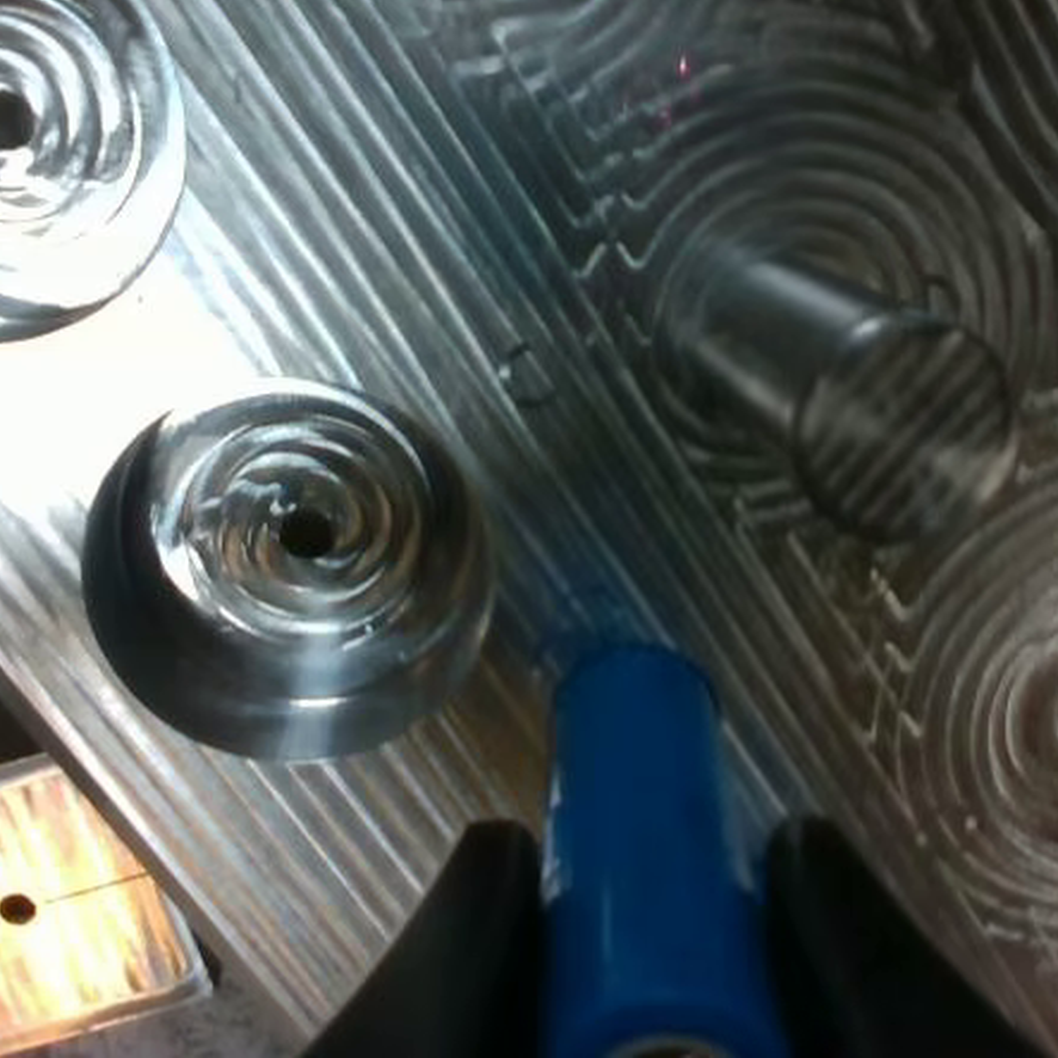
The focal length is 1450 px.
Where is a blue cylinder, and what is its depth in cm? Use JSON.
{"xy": [655, 915], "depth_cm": 9.4}
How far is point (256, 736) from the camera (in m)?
0.154
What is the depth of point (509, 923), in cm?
9.3
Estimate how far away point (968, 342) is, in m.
0.106
